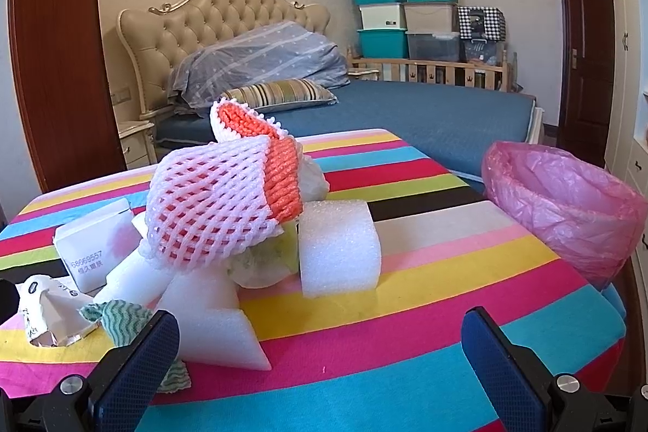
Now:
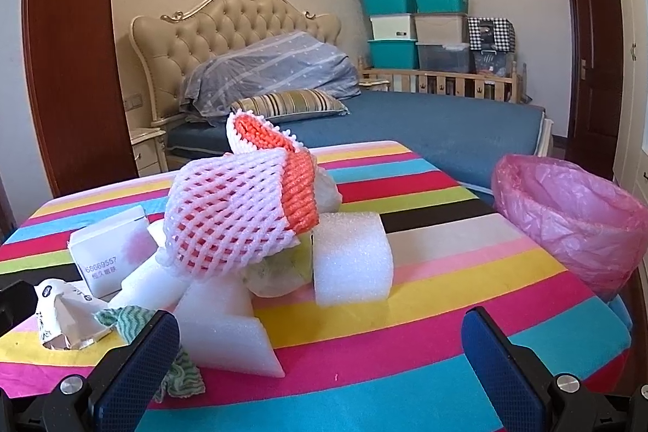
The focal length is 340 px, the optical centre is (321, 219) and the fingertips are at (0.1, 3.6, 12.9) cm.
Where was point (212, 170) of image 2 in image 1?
[193, 159]
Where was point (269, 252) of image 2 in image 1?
[252, 242]
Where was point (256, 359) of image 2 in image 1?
[242, 352]
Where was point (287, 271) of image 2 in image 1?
[273, 261]
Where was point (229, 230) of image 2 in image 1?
[211, 220]
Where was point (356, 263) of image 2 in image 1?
[342, 252]
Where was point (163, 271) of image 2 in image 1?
[146, 264]
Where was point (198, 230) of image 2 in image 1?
[179, 220]
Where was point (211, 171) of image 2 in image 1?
[193, 160]
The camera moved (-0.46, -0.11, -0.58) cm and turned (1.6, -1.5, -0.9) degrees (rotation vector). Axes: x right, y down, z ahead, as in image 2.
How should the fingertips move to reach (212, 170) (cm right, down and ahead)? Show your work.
Same point in image 1: (193, 159)
Lens distortion: small
Corrected for the turn = (193, 159) rotated by (-1.6, 1.5, 0.9) degrees = (204, 167)
Shift in x = 204 - 212 = -8 px, too small to triangulate
Depth: about 22.4 cm
Right of the camera: about -7.5 cm
Down from the camera: about -3.4 cm
From the fingertips = (right, down, depth) - fingertips = (-7.5, -3.4, 22.4) - (0.1, 3.6, 12.9) = (-7.6, -7.0, 9.5) cm
Between the fingers? no
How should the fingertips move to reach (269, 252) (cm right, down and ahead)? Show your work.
Same point in image 1: (252, 242)
Lens distortion: small
Corrected for the turn = (252, 242) rotated by (-1.6, 1.5, 0.9) degrees = (261, 250)
Shift in x = 261 - 269 = -8 px, too small to triangulate
Depth: about 20.5 cm
Right of the camera = (x - centre x) * depth / focal length = (269 - 321) * 20.5 / 340 = -3.1 cm
Down from the camera = (y - centre y) * depth / focal length = (252 - 219) * 20.5 / 340 = 2.0 cm
From the fingertips = (right, down, depth) - fingertips = (-3.1, 2.0, 20.5) - (0.1, 3.6, 12.9) = (-3.2, -1.6, 7.6) cm
Between the fingers? no
